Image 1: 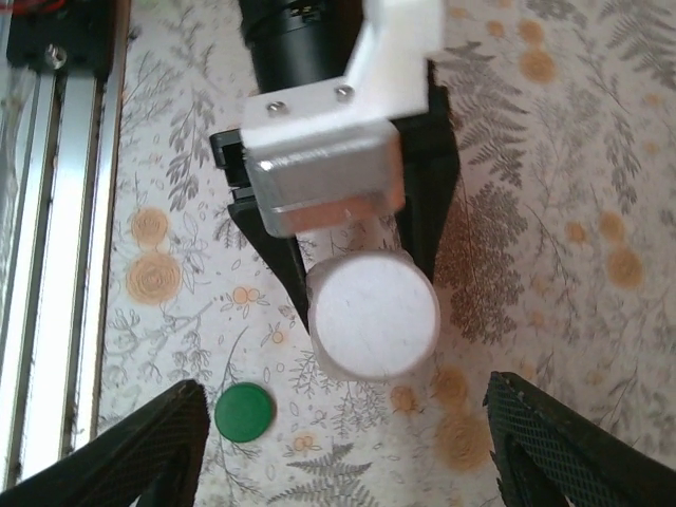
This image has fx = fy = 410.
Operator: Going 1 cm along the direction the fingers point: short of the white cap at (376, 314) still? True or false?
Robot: True
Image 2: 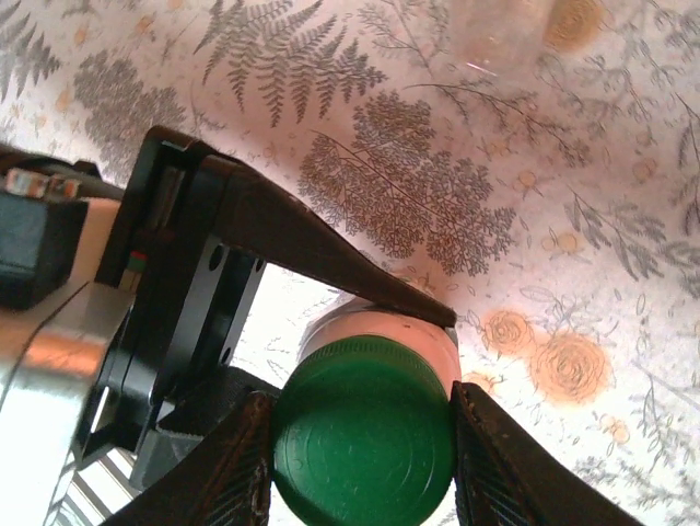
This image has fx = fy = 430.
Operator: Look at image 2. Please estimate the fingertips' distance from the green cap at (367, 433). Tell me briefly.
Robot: Estimated at 0.9 cm.
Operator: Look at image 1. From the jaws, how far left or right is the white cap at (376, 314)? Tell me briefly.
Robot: 0.9 cm right.
